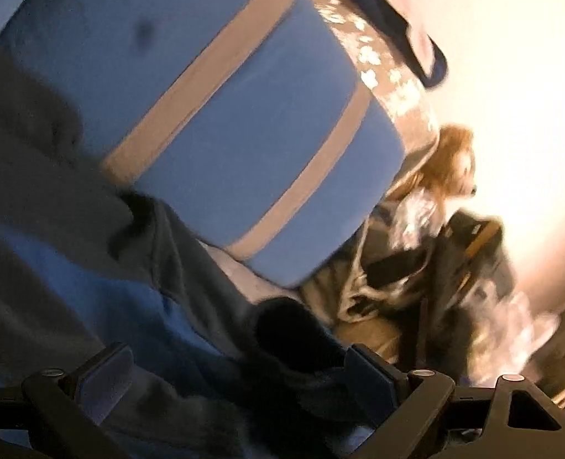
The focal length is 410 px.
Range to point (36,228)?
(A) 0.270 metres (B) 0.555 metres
A
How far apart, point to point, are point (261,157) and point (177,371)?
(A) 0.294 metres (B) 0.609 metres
A
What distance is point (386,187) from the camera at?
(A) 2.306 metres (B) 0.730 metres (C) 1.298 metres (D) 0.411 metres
B
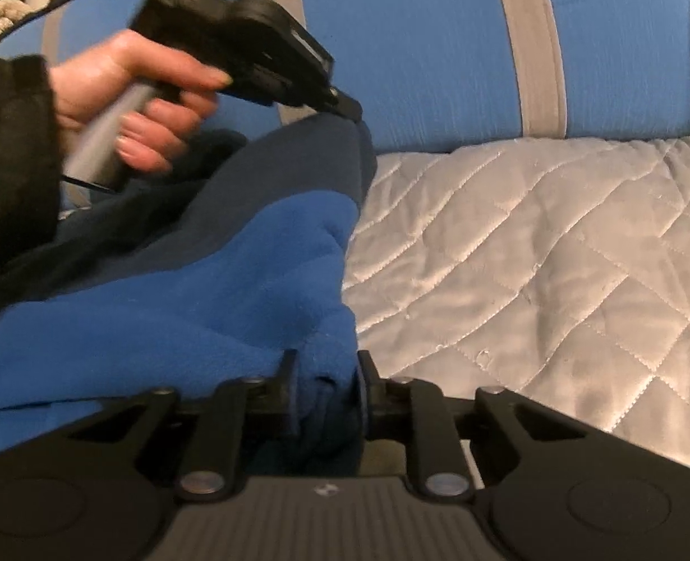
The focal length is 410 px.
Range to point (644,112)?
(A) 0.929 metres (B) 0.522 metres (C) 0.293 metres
C
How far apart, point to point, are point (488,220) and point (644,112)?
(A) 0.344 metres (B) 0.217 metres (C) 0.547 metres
B
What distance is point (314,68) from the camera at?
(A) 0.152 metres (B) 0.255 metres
B
